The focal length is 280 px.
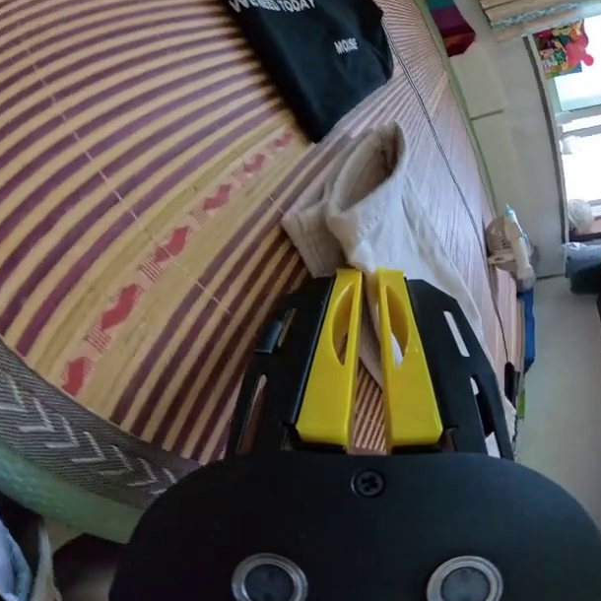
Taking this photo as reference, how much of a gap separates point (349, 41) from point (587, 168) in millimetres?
2380

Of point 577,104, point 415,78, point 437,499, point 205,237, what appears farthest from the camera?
point 577,104

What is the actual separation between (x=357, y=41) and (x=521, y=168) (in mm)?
1775

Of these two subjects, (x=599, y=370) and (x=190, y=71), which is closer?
(x=190, y=71)

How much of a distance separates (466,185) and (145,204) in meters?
0.888

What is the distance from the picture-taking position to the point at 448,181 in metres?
0.543

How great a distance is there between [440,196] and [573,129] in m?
1.843

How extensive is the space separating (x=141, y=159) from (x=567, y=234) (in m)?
2.427

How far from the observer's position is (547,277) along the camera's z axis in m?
1.799

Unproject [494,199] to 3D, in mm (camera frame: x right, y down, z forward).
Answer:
(1290, -673, 1482)

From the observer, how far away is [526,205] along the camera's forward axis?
4.721 feet

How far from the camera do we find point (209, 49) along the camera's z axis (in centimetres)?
13.8

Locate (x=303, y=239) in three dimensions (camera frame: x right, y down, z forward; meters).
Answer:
(0.002, -0.041, 0.188)

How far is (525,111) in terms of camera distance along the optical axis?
3.296 ft

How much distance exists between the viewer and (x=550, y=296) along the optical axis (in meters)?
1.716

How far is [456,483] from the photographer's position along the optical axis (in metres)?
0.044

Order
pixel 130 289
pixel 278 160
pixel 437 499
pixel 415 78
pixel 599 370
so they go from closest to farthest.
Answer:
pixel 437 499 → pixel 130 289 → pixel 278 160 → pixel 415 78 → pixel 599 370

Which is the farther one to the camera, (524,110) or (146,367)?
(524,110)

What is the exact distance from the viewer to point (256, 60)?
0.554 feet

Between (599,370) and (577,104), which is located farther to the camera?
(599,370)

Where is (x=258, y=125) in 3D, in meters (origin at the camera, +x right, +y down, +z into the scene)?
(-0.035, -0.122, 0.175)

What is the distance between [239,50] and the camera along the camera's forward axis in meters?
0.156

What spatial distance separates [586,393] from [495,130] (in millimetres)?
1899
